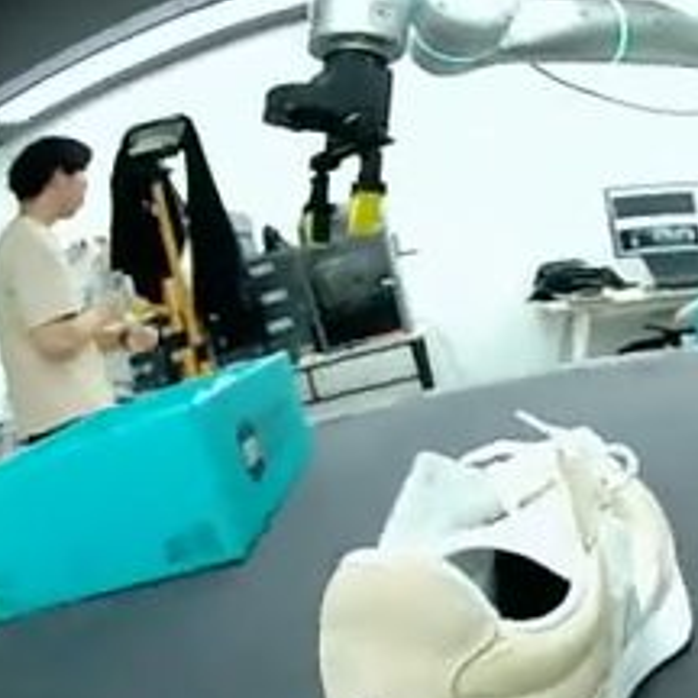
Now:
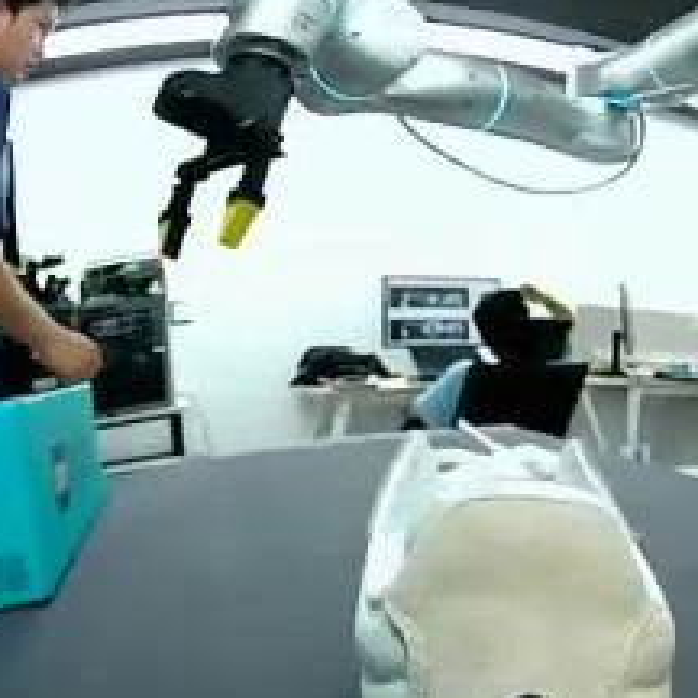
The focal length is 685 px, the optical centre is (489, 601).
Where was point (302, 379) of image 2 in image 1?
[538, 295]
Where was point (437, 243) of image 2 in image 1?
[654, 151]
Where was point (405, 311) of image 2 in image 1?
[631, 221]
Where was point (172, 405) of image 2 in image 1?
[411, 332]
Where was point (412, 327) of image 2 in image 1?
[641, 236]
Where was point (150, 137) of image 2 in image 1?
hidden
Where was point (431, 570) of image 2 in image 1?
[327, 612]
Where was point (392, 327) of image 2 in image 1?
[622, 238]
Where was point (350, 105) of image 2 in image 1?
[470, 64]
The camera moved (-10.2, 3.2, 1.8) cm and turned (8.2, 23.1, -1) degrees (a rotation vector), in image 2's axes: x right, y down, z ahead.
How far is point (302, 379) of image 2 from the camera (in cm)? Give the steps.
In image 1: (538, 295)
Lens distortion: too large to triangulate
Depth by eye ≈ 281.8 cm
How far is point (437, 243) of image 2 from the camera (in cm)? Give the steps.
In image 1: (654, 151)
Lens distortion: too large to triangulate
Depth by eye ≈ 301.2 cm
